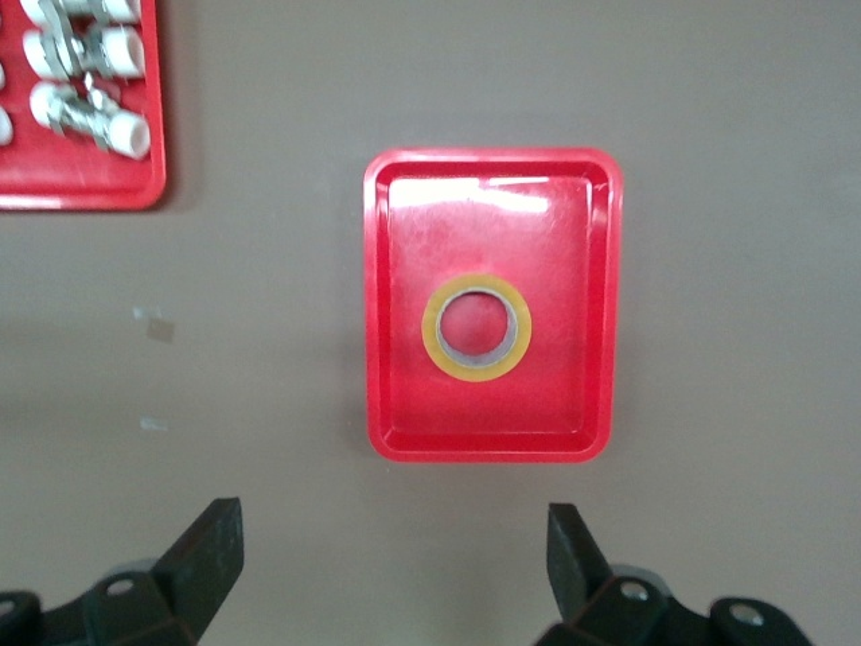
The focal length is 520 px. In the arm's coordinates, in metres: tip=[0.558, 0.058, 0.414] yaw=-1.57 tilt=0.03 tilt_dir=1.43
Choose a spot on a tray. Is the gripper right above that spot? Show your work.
Tray: pixel (404, 390)
Spot straight below the gripper: (430, 343)
Error right in the image ≈ -0.032 m
Error up in the image ≈ -0.062 m
Image right, in the arm's axes = (cos(yaw), sin(yaw)) = (cos(-1.57), sin(-1.57)) = (0.001, -1.000)
Image up, in the arm's axes = (-sin(yaw), cos(yaw)) = (1.000, 0.001)
Move = error right × image right + error up × image up = -0.032 × (0.001, -1.000) + (-0.062) × (1.000, 0.001) = (-0.062, 0.032) m
Target = tip + move = (0.558, 0.058) + (-0.062, 0.032) = (0.496, 0.090) m
Distance to move = √((-0.062)² + 0.032²) = 0.070 m
Lined up (within 0.02 m)? 0.070 ≥ 0.02, so no
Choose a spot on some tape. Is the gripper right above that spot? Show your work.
Tape: pixel (476, 327)
Spot straight below the gripper: (430, 343)
Error right in the image ≈ 0.050 m
Error up in the image ≈ 0.010 m
Image right, in the arm's axes = (cos(yaw), sin(yaw)) = (cos(-1.57), sin(-1.57)) = (0.001, -1.000)
Image up, in the arm's axes = (-sin(yaw), cos(yaw)) = (1.000, 0.001)
Move = error right × image right + error up × image up = 0.050 × (0.001, -1.000) + 0.010 × (1.000, 0.001) = (0.010, -0.050) m
Target = tip + move = (0.558, 0.058) + (0.010, -0.050) = (0.568, 0.008) m
Distance to move = √(0.010² + (-0.050)²) = 0.051 m
Lined up (within 0.02 m)? 0.051 ≥ 0.02, so no
